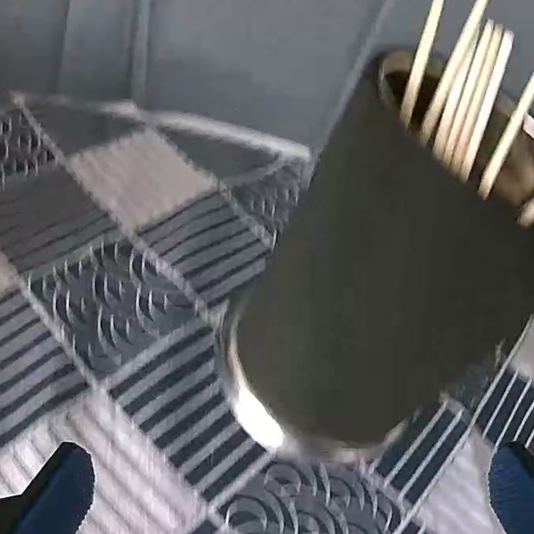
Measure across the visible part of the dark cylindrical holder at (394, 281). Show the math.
Real size ≈ 8.9 cm
Edges: (302, 199), (475, 362)
Size in pixels = sqrt((475 - 302)^2 + (362 - 199)^2) = 238 px
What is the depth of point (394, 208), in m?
0.139
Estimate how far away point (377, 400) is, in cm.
20.1
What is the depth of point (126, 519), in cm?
18.9
